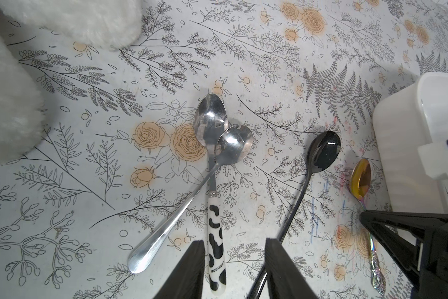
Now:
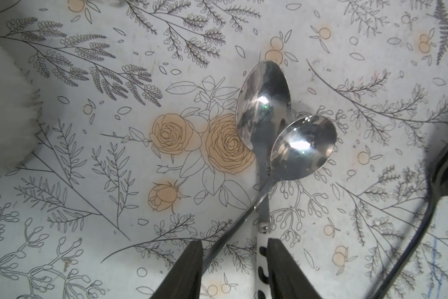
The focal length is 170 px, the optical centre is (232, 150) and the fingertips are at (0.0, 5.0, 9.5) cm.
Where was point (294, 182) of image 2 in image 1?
[231, 166]
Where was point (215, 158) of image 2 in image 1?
[180, 151]
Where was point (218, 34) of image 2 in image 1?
[182, 75]
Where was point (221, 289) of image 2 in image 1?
[184, 240]
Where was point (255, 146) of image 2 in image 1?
[206, 144]
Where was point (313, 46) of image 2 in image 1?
[240, 87]
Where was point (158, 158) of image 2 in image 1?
[139, 151]
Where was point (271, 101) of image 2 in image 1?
[215, 116]
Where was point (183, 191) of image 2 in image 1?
[157, 173]
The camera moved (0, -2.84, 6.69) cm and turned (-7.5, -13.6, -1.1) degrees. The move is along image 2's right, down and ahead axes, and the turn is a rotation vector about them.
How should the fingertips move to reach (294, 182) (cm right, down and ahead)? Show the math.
In image 1: (231, 166)
Lens distortion: small
Without the rotation = (231, 166) rotated by (7.5, 13.6, 1.1) degrees = (272, 144)
Parallax in y = 144 - 182 = -38 px
Pixels from centre = 144 - 150 = -6 px
Depth = (focal length × move down - pixels from centre × move ahead) / parallax = (170 × (-2.84) - (-6) × 6.69) / (-38) = (-482.8 - (-40.14)) / (-38) = -442.66 / (-38) = 11.6 cm
Right of the camera ≈ 4.3 cm
Down from the camera ≈ 2.0 cm
Offset = (right, down, depth) - fingertips = (4.3, 2.0, 11.6) - (0.0, 5.0, 9.5) = (4.3, -3.0, 2.1) cm
Between the fingers? no
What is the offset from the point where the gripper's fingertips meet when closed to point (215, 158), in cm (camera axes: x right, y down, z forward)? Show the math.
In image 1: (180, 151)
Lens distortion: small
Without the rotation = (180, 151) rotated by (7.5, 13.6, 1.1) degrees = (222, 128)
Parallax in y = 128 - 158 = -30 px
Pixels from centre = 128 - 150 = -22 px
Depth = (focal length × move down - pixels from centre × move ahead) / parallax = (170 × (-2.84) - (-22) × 6.69) / (-30) = (-482.8 - (-147.18)) / (-30) = -335.62 / (-30) = 11.2 cm
Right of the camera = (x - centre x) × depth / focal length = (215 - 232) × 11.2 / 170 = -1.1 cm
Down from the camera = (y - centre y) × depth / focal length = (158 - 150) × 11.2 / 170 = 0.5 cm
Offset = (right, down, depth) - fingertips = (-1.1, 0.5, 11.2) - (0.0, 5.0, 9.5) = (-1.1, -4.5, 1.7) cm
Between the fingers? no
